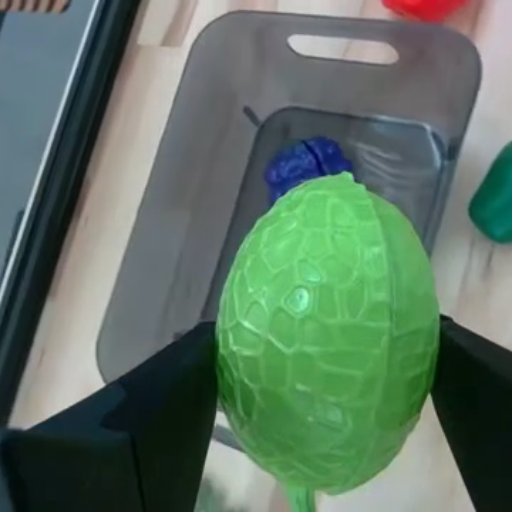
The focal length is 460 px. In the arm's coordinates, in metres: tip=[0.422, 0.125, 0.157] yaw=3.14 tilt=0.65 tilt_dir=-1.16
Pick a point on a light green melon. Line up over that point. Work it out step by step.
Light green melon: pixel (326, 330)
Where the gripper would land: (320, 341)
Error right in the picture ≈ 0.007 m
Error up in the picture ≈ -0.001 m
Picture right, in the arm's axes = (cos(yaw), sin(yaw)) = (cos(3.14), sin(3.14)) = (-1.000, 0.002)
Picture up, in the arm's axes = (-sin(yaw), cos(yaw)) = (-0.002, -1.000)
Move = error right × picture right + error up × picture up = 0.007 × (-1.000, 0.002) + (-0.001) × (-0.002, -1.000) = (-0.007, 0.001) m
Target = tip + move = (0.422, 0.125) + (-0.007, 0.001) = (0.415, 0.126) m
Distance to move = √((-0.007)² + 0.001²) = 0.007 m
Lined up before the move (within 0.02 m)? 0.007 < 0.02, so yes
